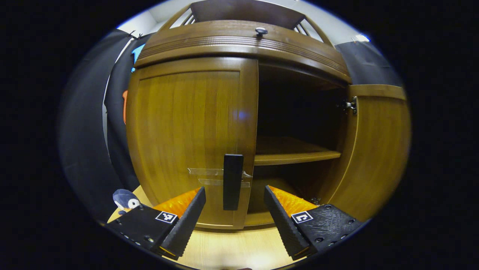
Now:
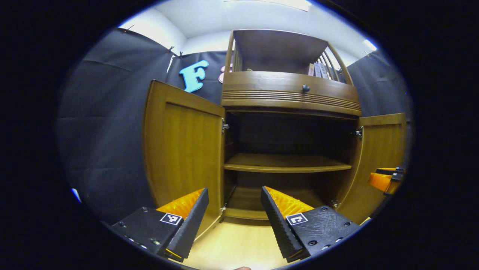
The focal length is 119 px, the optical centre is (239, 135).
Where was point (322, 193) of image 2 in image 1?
[297, 185]
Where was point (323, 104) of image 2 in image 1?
[290, 53]
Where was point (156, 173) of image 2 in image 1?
moved
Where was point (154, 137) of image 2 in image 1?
moved
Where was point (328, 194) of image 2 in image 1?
[307, 189]
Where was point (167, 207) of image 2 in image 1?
on the gripper
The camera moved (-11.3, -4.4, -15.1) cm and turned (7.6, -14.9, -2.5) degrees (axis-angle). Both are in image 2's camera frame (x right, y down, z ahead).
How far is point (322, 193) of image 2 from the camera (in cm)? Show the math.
In image 1: (297, 185)
Lens distortion: too large to triangulate
Estimated depth: about 49.8 cm
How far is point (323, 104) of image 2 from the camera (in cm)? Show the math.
In image 1: (290, 53)
Lens distortion: too large to triangulate
Estimated depth: about 31.1 cm
